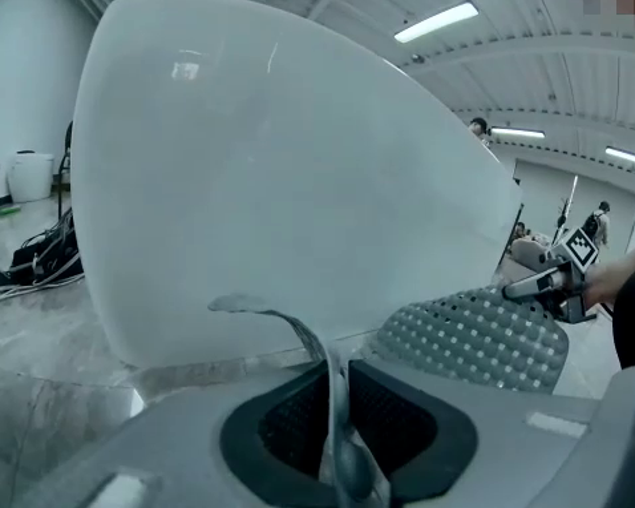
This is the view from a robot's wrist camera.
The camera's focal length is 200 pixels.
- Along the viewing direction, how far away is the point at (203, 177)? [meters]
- about 0.244 m
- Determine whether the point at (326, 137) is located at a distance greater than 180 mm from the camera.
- yes
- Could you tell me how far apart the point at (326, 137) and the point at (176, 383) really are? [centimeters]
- about 47.7 cm
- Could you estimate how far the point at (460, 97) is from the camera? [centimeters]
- about 247.5 cm
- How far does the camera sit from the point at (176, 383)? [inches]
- about 10.8 in
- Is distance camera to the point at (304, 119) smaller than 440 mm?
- yes
